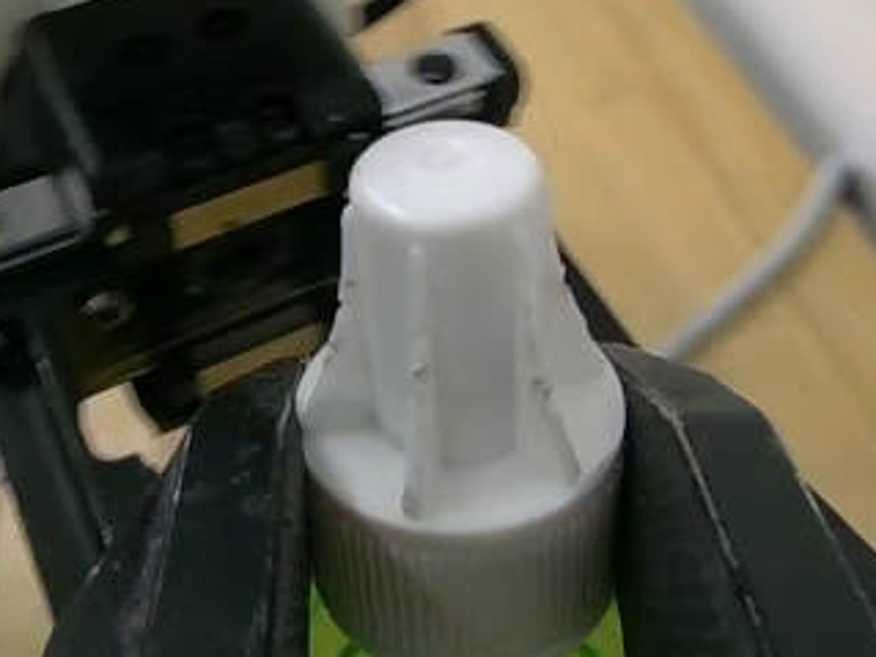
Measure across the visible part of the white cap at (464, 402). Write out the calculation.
Real size ~ 2.5 cm
Opposite edges: (302, 418), (619, 387)
Size in pixels = sqrt((619 - 302)**2 + (418 - 387)**2) = 319 px
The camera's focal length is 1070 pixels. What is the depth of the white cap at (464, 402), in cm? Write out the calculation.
Distance from the camera = focal length * real size / size in pixels = 1070 * 2.5 / 319 = 8.4 cm
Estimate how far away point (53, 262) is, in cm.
11.8
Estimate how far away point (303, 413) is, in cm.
8.4
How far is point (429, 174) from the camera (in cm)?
7.7
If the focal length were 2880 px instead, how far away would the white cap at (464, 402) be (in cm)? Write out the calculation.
Distance from the camera = focal length * real size / size in pixels = 2880 * 2.5 / 319 = 22.6 cm
